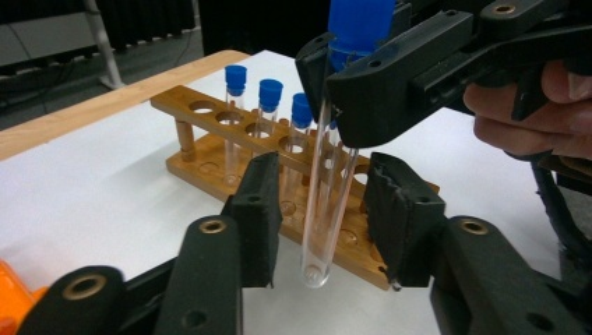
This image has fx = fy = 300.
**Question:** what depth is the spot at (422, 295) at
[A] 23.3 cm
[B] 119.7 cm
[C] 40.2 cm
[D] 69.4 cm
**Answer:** A

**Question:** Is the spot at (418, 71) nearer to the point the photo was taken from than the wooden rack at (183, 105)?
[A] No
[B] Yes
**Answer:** B

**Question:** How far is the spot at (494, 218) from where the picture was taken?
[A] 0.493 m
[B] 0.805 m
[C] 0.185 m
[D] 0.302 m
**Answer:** D

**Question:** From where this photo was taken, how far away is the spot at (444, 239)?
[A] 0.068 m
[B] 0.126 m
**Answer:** A

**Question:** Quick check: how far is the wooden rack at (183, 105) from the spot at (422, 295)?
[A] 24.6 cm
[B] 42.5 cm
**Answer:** A

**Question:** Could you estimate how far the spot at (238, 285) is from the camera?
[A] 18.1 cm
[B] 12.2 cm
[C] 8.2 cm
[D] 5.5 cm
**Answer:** D

